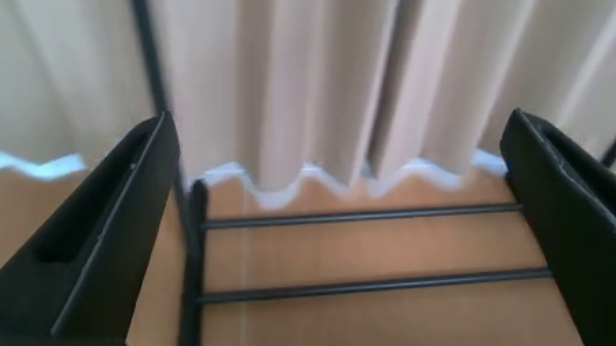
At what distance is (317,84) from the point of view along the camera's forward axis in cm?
91.2

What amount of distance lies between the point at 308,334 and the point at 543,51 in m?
0.725

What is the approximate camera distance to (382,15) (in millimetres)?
741

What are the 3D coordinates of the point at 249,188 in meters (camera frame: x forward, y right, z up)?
(1.071, -0.140, -0.036)

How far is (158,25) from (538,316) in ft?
2.929

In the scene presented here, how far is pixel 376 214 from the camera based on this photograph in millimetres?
1025

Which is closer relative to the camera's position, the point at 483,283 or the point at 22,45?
the point at 22,45

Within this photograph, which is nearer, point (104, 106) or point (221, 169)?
point (104, 106)

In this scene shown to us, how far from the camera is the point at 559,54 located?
0.878 m

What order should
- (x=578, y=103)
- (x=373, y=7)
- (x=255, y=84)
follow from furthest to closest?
1. (x=578, y=103)
2. (x=255, y=84)
3. (x=373, y=7)

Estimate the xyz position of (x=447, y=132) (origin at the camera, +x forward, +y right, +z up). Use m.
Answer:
(1.012, 0.317, 0.093)

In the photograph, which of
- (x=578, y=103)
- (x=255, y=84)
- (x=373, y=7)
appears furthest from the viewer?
(x=578, y=103)

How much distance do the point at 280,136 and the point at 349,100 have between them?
0.162 metres

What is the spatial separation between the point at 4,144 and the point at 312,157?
68.8 cm

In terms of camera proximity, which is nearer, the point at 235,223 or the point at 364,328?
the point at 364,328

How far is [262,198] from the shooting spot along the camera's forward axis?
1.056m

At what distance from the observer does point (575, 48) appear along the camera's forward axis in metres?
0.853

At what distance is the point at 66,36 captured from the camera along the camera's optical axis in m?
0.777

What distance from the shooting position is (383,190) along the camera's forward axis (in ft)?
3.572

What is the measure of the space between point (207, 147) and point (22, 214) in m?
0.440

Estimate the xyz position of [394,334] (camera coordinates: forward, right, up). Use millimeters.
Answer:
(849, 160, -297)

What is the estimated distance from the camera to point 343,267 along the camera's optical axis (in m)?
0.941

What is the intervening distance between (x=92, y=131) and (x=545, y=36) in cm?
94.8
